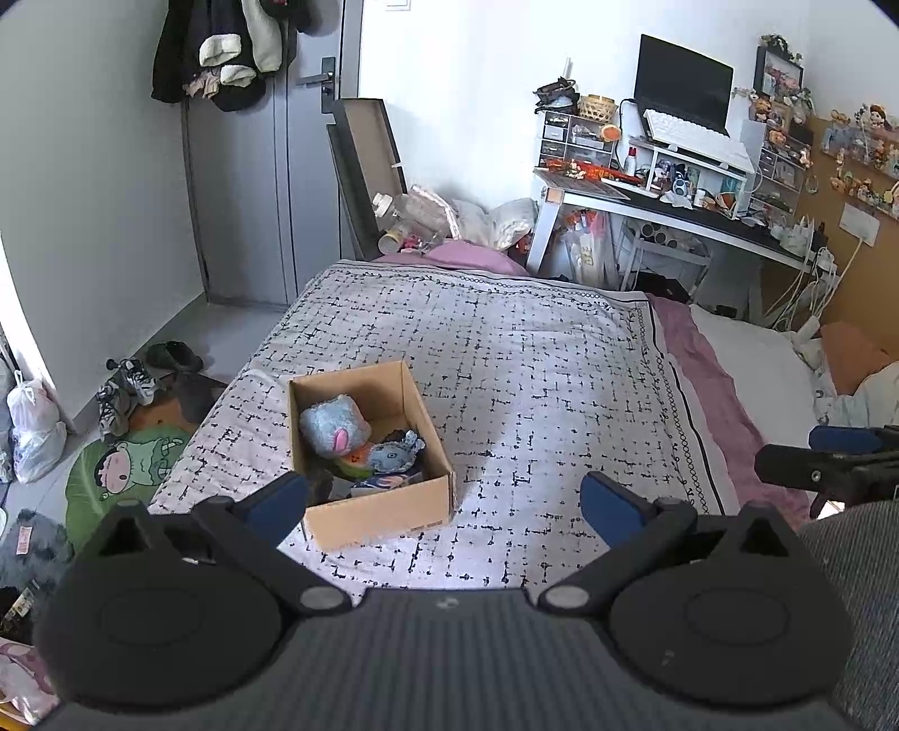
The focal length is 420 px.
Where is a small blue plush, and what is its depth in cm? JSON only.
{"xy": [335, 430], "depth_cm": 46.1}
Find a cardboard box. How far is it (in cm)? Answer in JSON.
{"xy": [385, 394], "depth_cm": 56.1}
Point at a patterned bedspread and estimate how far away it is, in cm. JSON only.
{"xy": [544, 384], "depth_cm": 65.4}
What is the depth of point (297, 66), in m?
1.109
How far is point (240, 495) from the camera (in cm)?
45.9
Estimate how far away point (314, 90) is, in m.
1.167
